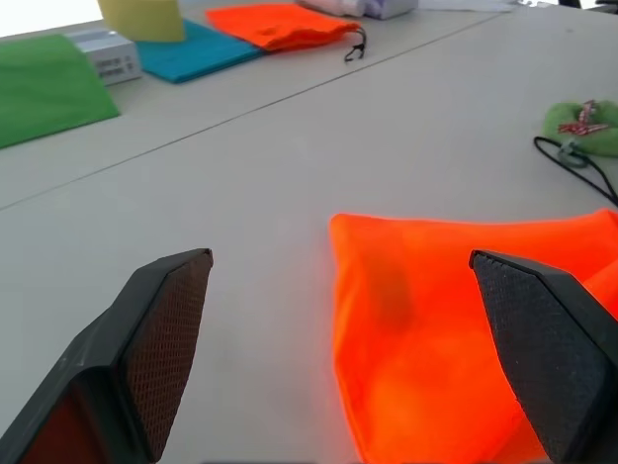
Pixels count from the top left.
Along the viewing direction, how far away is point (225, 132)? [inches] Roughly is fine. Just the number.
12

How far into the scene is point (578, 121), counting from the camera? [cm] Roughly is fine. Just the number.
31

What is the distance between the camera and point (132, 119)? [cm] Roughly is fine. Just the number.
33

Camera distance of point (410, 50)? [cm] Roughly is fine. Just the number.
47

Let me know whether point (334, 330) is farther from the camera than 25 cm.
No.

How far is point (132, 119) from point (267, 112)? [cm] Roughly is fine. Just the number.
12

